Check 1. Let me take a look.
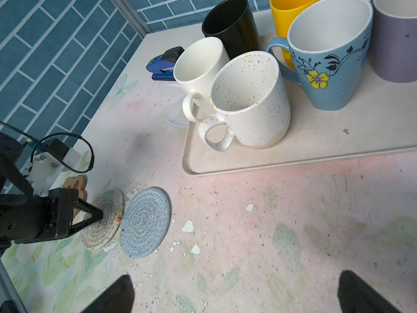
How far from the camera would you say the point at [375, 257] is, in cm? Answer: 19 cm
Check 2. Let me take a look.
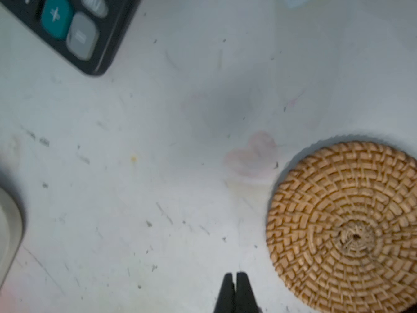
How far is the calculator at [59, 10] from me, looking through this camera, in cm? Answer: 15 cm
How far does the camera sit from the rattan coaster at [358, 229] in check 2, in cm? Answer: 12 cm
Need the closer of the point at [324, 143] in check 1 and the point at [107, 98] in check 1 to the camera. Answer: the point at [324, 143] in check 1
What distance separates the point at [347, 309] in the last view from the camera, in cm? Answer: 12 cm
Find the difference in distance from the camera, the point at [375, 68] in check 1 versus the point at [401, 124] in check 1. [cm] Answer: 4 cm
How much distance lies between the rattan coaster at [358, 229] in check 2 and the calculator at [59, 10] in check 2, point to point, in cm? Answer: 23 cm
